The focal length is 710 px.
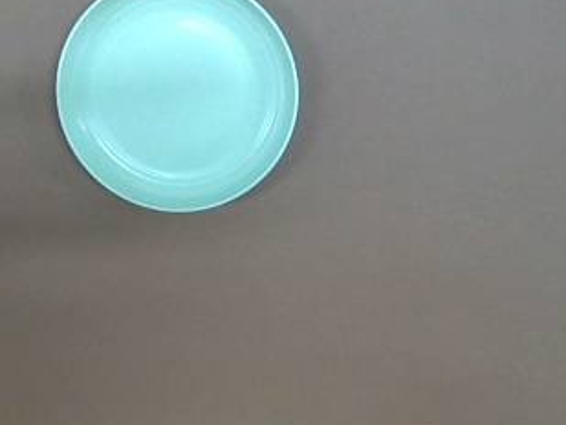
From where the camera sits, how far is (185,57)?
0.577 meters

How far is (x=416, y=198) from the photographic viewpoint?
0.640 metres

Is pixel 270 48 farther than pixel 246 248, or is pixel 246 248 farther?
pixel 246 248

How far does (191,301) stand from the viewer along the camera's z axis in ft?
2.149

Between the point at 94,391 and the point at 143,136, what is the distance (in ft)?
0.850

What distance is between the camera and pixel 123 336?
0.662 metres

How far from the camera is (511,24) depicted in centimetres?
59.8

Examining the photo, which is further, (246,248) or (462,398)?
(462,398)

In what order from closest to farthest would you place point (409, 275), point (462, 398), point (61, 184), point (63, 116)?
point (63, 116) → point (61, 184) → point (409, 275) → point (462, 398)

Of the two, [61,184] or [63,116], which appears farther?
[61,184]

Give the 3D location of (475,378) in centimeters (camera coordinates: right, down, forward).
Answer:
(18.6, 16.1, 70.4)

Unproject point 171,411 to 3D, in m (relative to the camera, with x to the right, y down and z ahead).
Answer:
(-0.110, 0.194, 0.690)

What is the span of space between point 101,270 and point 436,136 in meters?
0.323

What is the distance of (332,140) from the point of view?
61.7 centimetres

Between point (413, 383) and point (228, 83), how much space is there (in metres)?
0.343

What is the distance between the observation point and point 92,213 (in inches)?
24.47

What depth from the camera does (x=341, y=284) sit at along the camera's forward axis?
0.661 m

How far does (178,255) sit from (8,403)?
0.750ft

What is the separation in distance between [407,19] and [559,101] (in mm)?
154

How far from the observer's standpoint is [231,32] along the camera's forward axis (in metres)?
0.571

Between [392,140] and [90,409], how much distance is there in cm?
38.6

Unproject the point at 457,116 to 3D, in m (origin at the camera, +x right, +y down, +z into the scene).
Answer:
(0.150, -0.084, 0.619)

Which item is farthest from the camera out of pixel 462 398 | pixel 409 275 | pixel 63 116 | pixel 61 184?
pixel 462 398
